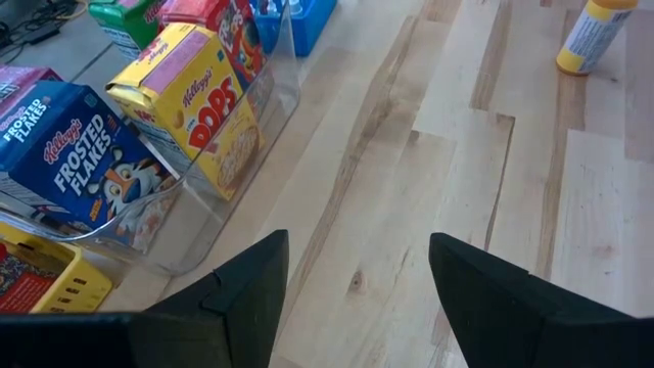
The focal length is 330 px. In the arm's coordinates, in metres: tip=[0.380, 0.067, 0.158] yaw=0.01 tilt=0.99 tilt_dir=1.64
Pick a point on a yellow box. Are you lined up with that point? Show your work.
Yellow box: at (176, 91)
Spot straight below the gripper: (364, 341)
Gap right in the picture ≈ -0.110 m
Gap up in the picture ≈ 0.122 m
Picture right, in the arm's axes = (cos(yaw), sin(yaw)) = (cos(0.01), sin(0.01)) = (1.000, 0.010)
Picture up, in the arm's axes = (-sin(yaw), cos(yaw)) = (-0.010, 1.000)
Move = gap right × picture right + gap up × picture up = -0.110 × (1.000, 0.010) + 0.122 × (-0.010, 1.000) = (-0.111, 0.121) m
Goal = tip + move = (0.380, 0.067) + (-0.111, 0.121) = (0.269, 0.188) m
Distance to move = √((-0.111)² + 0.121²) = 0.164 m
Lined up (within 0.02 m)? 0.164 ≥ 0.02, so no
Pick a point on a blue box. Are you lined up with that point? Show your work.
Blue box: at (80, 168)
Spot straight below the gripper: (364, 341)
Gap right in the picture ≈ -0.178 m
Gap up in the picture ≈ 0.087 m
Picture right, in the arm's axes = (cos(yaw), sin(yaw)) = (cos(0.01), sin(0.01)) = (1.000, 0.010)
Picture up, in the arm's axes = (-sin(yaw), cos(yaw)) = (-0.010, 1.000)
Move = gap right × picture right + gap up × picture up = -0.178 × (1.000, 0.010) + 0.087 × (-0.010, 1.000) = (-0.179, 0.085) m
Goal = tip + move = (0.380, 0.067) + (-0.179, 0.085) = (0.201, 0.152) m
Distance to move = √((-0.179)² + 0.085²) = 0.198 m
Lined up (within 0.02 m)? 0.198 ≥ 0.02, so no
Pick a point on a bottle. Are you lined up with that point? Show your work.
Bottle: at (605, 14)
Spot straight below the gripper: (364, 341)
Gap right in the picture ≈ 0.216 m
Gap up in the picture ≈ 0.233 m
Picture right, in the arm's axes = (cos(yaw), sin(yaw)) = (cos(0.01), sin(0.01)) = (1.000, 0.010)
Picture up, in the arm's axes = (-sin(yaw), cos(yaw)) = (-0.010, 1.000)
Move = gap right × picture right + gap up × picture up = 0.216 × (1.000, 0.010) + 0.233 × (-0.010, 1.000) = (0.214, 0.235) m
Goal = tip + move = (0.380, 0.067) + (0.214, 0.235) = (0.594, 0.302) m
Distance to move = √(0.214² + 0.235²) = 0.318 m
Lined up (within 0.02 m)? 0.318 ≥ 0.02, so no
